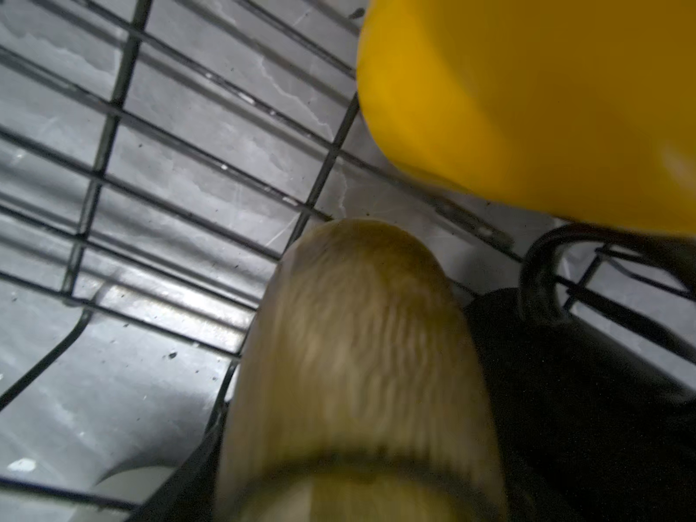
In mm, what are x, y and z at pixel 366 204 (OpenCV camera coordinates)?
(10, -27, 147)

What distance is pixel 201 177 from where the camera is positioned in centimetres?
13.3

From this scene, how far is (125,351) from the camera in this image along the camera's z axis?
0.16m

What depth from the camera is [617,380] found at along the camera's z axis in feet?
0.29

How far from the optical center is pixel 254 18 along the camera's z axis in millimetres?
117

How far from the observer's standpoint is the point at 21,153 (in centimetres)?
12.1

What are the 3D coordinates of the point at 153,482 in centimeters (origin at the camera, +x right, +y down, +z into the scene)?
(-11.1, 11.8, 17.2)

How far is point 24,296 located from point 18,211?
39 mm

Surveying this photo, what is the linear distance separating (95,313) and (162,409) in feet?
0.20

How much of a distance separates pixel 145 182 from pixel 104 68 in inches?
1.65

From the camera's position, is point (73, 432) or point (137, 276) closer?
point (137, 276)

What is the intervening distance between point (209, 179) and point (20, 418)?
16.0 centimetres

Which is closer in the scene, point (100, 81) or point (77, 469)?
point (100, 81)

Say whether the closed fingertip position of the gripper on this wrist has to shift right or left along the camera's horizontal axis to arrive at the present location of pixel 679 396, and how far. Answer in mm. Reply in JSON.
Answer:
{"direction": "right", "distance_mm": 88}

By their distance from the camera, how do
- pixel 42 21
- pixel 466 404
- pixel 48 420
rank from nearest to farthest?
pixel 466 404, pixel 42 21, pixel 48 420

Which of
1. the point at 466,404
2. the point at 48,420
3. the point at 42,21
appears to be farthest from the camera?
the point at 48,420

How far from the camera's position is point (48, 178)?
0.409 ft

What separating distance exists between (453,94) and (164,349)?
17.4 centimetres

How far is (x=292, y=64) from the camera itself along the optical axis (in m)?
0.12

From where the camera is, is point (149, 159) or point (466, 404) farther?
point (149, 159)

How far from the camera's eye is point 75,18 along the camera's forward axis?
109 millimetres

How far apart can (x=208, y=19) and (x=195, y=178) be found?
60 mm

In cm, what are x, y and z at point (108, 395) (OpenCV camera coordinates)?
(-13.0, 6.8, 16.2)

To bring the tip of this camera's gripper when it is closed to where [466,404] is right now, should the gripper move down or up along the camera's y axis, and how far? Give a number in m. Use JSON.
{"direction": "up", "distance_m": 0.018}

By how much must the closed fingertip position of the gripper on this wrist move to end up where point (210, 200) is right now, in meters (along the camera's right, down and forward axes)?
(-0.064, -0.074, 0.040)

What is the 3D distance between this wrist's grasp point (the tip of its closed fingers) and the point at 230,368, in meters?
0.10

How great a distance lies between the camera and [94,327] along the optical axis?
14.9 cm
